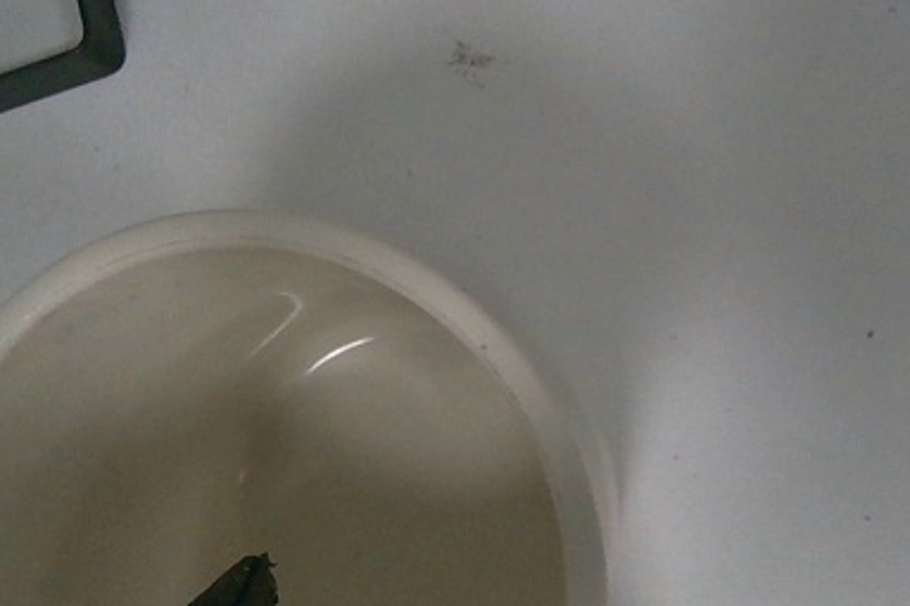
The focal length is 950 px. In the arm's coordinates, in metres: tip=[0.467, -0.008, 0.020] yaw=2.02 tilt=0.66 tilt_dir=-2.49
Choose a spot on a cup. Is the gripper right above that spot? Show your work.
Cup: at (435, 557)
Going straight down, the gripper lands at: (652, 511)
Offset right in the picture ≈ -0.046 m
Offset up in the picture ≈ -0.010 m
Picture right, in the arm's axes = (cos(yaw), sin(yaw)) = (cos(2.02), sin(2.02)) = (-0.434, 0.901)
Picture up, in the arm's axes = (-sin(yaw), cos(yaw)) = (-0.901, -0.434)
Move = offset right · picture right + offset up · picture up = -0.046 · (-0.434, 0.901) + (-0.010) · (-0.901, -0.434) = (0.029, -0.037) m
New position = tip + move = (0.467, -0.008) + (0.029, -0.037) = (0.496, -0.045) m
Length of the move = √(0.029² + (-0.037)²) = 0.047 m
Lined up (within 0.02 m)? 0.047 ≥ 0.02, so no
